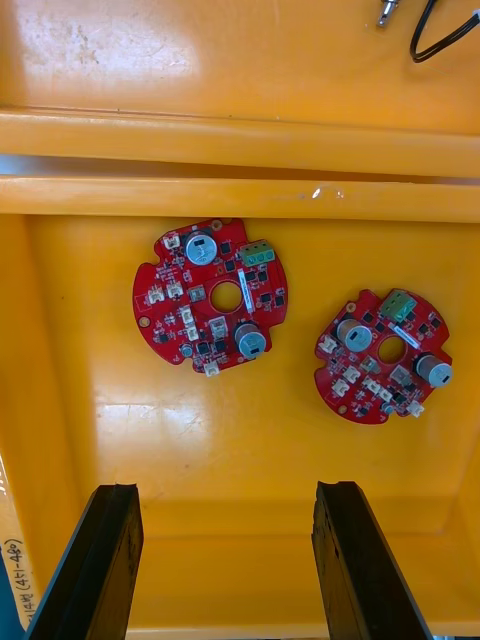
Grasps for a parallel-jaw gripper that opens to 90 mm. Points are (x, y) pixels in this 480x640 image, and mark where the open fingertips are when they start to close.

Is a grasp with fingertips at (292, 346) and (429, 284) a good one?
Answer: Yes

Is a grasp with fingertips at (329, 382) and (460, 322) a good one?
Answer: No

